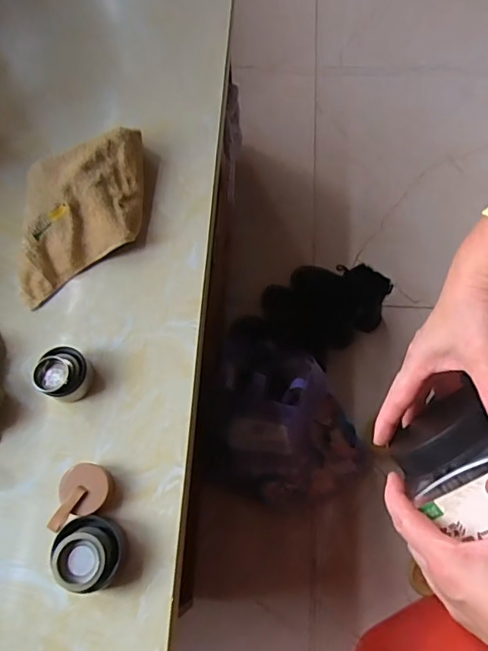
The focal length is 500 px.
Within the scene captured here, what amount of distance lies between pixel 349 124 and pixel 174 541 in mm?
1295

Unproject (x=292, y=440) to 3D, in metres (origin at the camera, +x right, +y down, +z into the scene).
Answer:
(0.080, 0.191, 0.827)

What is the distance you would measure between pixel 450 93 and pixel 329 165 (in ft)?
1.41

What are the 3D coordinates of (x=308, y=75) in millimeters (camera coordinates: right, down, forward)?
(195, -756, 1546)

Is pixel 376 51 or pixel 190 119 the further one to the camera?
pixel 376 51

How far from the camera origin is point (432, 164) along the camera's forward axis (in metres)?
1.40

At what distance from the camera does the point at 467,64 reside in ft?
5.08

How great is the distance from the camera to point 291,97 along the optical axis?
151.8cm

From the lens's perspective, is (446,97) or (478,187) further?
(446,97)

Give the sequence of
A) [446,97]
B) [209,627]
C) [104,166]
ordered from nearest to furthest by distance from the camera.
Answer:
1. [104,166]
2. [209,627]
3. [446,97]

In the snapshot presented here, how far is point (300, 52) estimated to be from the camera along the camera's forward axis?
156.5cm

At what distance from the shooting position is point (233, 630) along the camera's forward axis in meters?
0.95

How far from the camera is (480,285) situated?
1.099 ft

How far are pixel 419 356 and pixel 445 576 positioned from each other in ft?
0.47

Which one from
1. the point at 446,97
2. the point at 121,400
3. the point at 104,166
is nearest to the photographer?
the point at 121,400

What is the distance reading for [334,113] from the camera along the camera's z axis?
1.50 meters

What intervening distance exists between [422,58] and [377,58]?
14.4cm

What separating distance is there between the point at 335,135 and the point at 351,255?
1.309 ft

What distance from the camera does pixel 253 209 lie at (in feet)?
4.45

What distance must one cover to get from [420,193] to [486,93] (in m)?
0.39

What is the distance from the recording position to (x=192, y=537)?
958mm

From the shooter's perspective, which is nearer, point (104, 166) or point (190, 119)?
point (104, 166)

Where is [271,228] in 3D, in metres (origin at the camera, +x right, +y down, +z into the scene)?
(0.072, -0.256, 1.336)
